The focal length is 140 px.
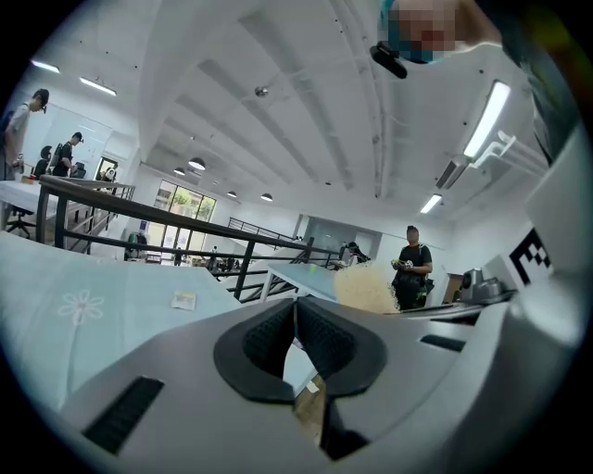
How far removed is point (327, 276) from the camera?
5.372ft

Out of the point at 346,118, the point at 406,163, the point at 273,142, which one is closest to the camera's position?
the point at 346,118

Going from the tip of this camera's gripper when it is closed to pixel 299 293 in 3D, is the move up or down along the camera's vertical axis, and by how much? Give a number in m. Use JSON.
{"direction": "down", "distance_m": 1.070}

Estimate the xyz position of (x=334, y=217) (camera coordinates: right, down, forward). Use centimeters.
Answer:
(157.8, -56.6, 532.9)

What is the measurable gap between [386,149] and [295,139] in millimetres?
2464

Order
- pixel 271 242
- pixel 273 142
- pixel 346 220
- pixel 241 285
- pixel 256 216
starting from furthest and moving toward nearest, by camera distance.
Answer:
pixel 256 216 > pixel 346 220 > pixel 273 142 > pixel 271 242 > pixel 241 285

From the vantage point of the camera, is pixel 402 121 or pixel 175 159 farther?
pixel 175 159

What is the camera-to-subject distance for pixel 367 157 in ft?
10.336

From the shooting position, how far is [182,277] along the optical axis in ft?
1.825

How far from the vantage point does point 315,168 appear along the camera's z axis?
4.826 meters

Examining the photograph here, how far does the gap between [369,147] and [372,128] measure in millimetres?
903

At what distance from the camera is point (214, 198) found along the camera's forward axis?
643.2cm

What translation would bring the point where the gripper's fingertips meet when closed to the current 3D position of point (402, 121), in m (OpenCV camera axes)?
(1.797, -1.879, 1.483)

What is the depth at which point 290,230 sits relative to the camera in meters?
5.979

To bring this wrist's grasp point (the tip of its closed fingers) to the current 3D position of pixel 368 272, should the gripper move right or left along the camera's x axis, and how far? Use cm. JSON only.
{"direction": "right", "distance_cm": 7.5}

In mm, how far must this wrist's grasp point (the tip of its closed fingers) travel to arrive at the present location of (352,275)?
69

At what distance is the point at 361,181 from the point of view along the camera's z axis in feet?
14.604

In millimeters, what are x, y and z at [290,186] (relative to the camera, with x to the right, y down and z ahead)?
(-152, -2121, 6388)

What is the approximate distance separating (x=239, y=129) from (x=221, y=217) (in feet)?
14.630

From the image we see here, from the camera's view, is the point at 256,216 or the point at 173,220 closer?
the point at 173,220

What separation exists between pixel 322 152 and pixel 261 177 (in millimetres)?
3453

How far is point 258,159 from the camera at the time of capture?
15.383 ft

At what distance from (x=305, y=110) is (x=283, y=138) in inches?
51.80

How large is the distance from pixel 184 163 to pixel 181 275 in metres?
6.775

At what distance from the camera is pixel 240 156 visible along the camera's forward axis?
477.2cm

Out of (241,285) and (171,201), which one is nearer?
(241,285)

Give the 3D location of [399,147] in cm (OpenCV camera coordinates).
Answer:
(220.7, -174.9, 222.9)
